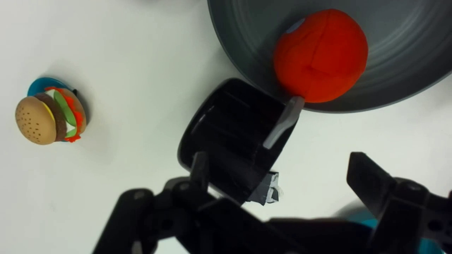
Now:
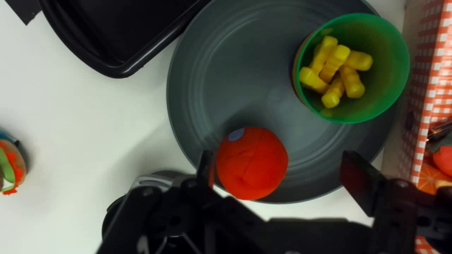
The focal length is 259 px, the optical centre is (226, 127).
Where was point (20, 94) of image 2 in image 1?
[71, 40]
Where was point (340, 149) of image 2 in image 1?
[441, 30]
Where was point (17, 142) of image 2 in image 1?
[75, 91]
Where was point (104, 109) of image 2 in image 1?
[148, 39]
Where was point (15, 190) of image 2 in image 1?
[78, 136]
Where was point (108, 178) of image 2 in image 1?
[162, 117]
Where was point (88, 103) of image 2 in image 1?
[132, 36]
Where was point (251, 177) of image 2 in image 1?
[322, 62]
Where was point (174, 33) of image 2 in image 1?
out of view
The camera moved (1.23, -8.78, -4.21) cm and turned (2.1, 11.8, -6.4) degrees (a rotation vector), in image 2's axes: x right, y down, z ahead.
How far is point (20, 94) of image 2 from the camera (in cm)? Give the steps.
Match in image 1: (71, 40)
Lens distortion: small
Without the rotation = (71, 40) rotated by (-2.1, -11.8, 6.4) degrees = (3, 15)
Parallax in y = 15 - 94 = -79 px
Pixels from centre = 15 - 127 = -112 px
Depth = (focal length * move down - pixels from centre * move ahead) / parallax = (259 * (-8.78) - (-112) * (-4.21)) / (-79) = (-2274.02 - 471.52) / (-79) = -2745.54 / (-79) = 34.8 cm
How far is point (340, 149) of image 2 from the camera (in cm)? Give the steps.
Match in image 1: (441, 30)
Lens distortion: small
Without the rotation = (441, 30) rotated by (-2.1, -11.8, 6.4) degrees = (369, 71)
Parallax in y = 71 - 149 = -78 px
Pixels from centre = 71 - 127 = -56 px
Depth = (focal length * move down - pixels from centre * move ahead) / parallax = (259 * (-8.78) - (-56) * (-4.21)) / (-78) = (-2274.02 - 235.76) / (-78) = -2509.78 / (-78) = 32.2 cm
